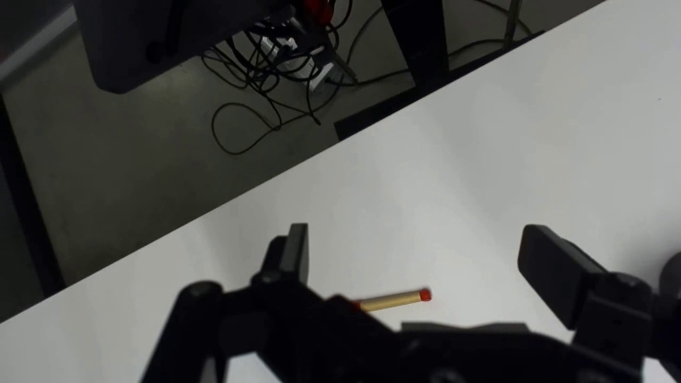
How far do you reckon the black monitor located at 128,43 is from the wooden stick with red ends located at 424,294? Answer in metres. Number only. 0.413
